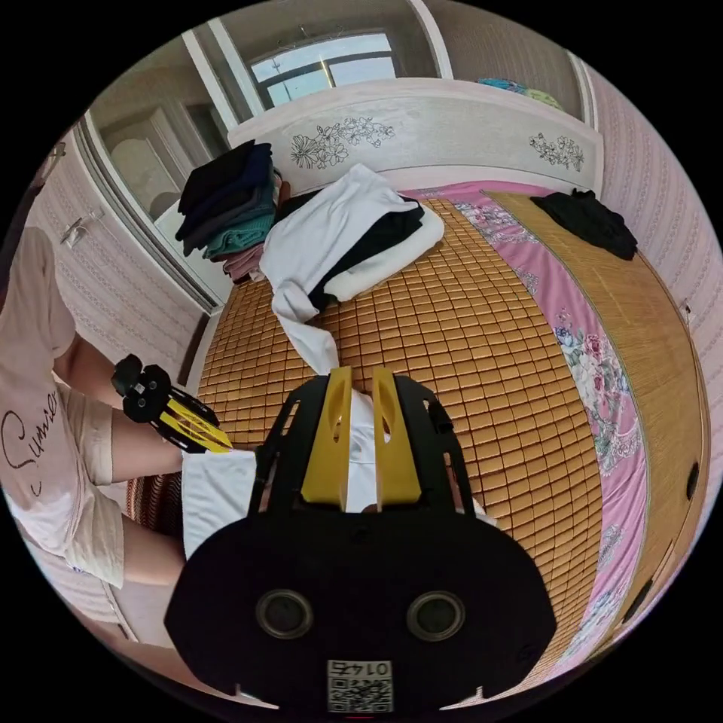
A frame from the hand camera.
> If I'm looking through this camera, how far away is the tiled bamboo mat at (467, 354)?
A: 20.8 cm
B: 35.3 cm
B
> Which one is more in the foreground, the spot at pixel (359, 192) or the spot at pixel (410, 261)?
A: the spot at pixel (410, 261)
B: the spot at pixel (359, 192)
B
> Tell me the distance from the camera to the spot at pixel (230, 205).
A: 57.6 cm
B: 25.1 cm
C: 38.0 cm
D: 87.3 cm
C
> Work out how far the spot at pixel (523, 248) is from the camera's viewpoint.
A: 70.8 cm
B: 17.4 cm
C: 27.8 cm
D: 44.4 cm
D
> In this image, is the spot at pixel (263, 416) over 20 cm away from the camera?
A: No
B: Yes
B
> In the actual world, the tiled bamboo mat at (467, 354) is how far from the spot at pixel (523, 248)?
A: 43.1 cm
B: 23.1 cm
A
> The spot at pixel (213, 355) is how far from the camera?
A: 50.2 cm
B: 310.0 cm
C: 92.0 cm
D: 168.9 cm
A
